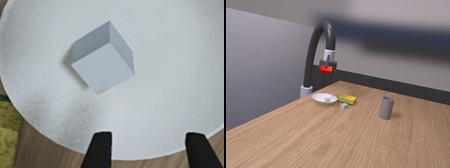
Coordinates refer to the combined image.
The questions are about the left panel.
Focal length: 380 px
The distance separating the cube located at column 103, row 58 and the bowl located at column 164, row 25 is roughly 48mm.
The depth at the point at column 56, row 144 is 310mm.
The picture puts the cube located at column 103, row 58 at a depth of 224mm.
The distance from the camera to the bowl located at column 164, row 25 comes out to 243mm.
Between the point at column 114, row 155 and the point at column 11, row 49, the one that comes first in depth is the point at column 11, row 49.
